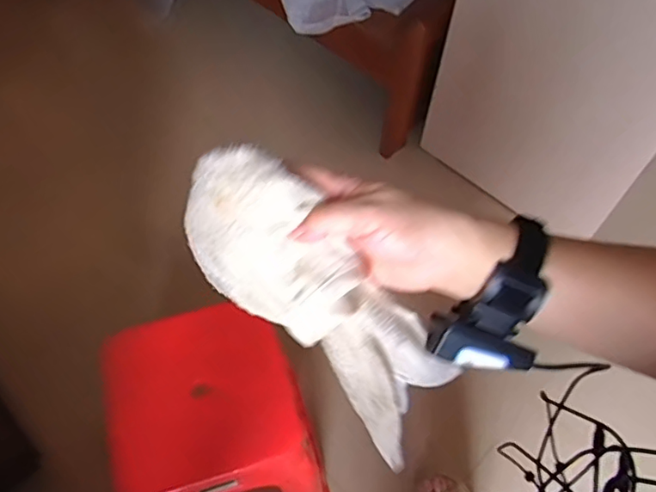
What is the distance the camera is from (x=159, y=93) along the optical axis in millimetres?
2239

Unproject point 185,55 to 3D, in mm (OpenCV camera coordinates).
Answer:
(-547, -730, 2136)

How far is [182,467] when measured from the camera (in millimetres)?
856

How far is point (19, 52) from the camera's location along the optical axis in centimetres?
221.4

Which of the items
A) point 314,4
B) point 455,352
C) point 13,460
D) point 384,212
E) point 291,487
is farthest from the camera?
point 314,4

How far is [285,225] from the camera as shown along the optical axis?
0.34 m

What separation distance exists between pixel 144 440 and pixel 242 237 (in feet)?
2.01

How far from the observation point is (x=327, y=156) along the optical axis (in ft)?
6.41

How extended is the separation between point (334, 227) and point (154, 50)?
212.7 centimetres

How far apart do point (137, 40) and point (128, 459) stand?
6.112 feet

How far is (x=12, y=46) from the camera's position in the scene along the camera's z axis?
2.19m

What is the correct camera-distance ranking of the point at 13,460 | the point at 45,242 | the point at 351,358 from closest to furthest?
1. the point at 351,358
2. the point at 13,460
3. the point at 45,242

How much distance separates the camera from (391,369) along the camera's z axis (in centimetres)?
47.2

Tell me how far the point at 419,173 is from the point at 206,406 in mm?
1223

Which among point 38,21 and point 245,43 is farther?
point 38,21

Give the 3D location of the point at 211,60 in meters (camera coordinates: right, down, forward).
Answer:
(-0.428, -0.683, 2.055)

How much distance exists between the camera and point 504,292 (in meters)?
0.35

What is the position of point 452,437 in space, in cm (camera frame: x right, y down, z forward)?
(29.2, 44.7, 130.3)

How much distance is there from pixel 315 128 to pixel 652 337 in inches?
66.21

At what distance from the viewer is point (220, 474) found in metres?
0.88

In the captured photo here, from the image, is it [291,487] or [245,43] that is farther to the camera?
[245,43]

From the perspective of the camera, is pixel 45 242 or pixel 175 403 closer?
pixel 175 403

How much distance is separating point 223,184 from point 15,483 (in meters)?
1.18
